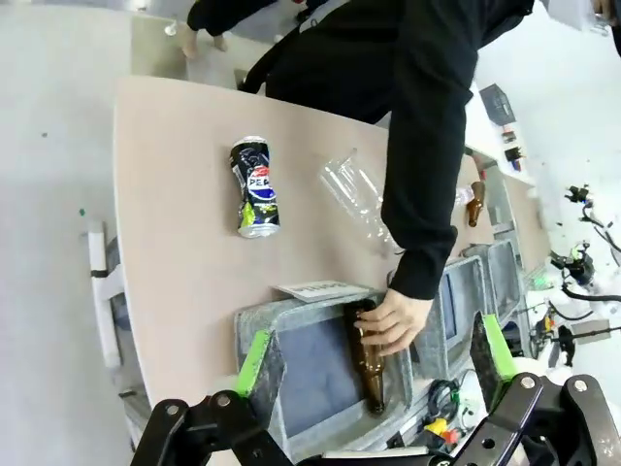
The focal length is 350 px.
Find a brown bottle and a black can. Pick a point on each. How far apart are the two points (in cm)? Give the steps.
Brown bottle: at (369, 374), depth ≈ 54.2 cm
Black can: at (255, 187), depth ≈ 45.7 cm
Offset in the image plane ≈ 33.4 cm
Depth offset = 54.2 - 45.7 = 8.5 cm
Distance = sqrt(offset in the image plane^2 + depth offset^2) = sqrt(33.4^2 + 8.5^2) = 34.5 cm
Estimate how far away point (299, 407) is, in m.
0.476
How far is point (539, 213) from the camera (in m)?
2.374
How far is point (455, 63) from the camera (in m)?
0.420
